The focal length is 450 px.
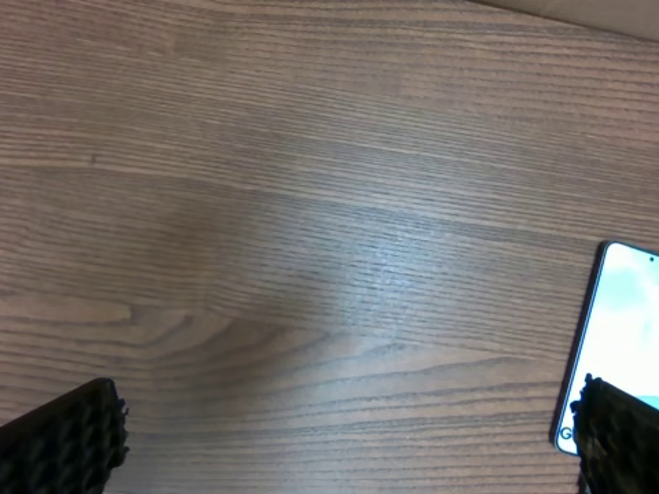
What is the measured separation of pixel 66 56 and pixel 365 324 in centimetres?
27.3

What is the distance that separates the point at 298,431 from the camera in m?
0.305

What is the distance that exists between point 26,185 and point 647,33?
1.510ft

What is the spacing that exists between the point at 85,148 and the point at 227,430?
0.211 metres

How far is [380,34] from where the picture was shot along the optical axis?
0.321 m

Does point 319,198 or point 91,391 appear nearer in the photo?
point 91,391

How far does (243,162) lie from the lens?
1.013 ft

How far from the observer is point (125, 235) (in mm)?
300

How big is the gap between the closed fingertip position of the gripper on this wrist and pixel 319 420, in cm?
22.8

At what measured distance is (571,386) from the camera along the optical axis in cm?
31.8

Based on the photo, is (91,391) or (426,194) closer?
(91,391)

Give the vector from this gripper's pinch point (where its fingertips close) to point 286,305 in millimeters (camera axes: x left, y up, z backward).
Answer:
(30, -6, -212)

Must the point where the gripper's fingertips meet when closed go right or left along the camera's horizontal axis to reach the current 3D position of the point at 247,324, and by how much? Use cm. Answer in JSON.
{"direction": "left", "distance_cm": 5.6}

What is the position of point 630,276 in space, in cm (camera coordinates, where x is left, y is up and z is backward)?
(-22.2, -2.2, -32.2)

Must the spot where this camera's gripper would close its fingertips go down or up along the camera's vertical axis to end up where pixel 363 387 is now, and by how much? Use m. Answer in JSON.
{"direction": "down", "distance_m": 0.064}

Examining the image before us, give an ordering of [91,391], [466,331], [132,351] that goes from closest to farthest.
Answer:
[91,391] → [132,351] → [466,331]

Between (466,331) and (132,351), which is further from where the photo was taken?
(466,331)

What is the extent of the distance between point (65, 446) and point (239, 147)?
253 mm

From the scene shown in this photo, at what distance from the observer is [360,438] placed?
30.8 cm

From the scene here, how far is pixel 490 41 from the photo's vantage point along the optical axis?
328 mm

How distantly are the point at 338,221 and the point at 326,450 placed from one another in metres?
0.158

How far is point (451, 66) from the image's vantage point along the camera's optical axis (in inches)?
12.78

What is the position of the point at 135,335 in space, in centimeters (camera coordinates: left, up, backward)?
(12.9, -5.9, -29.8)

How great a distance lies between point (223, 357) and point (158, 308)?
0.054 metres

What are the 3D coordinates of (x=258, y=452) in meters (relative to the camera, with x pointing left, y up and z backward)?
(0.048, -0.139, -0.302)

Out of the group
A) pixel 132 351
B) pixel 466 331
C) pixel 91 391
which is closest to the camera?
pixel 91 391

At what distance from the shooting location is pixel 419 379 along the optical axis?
31.4cm
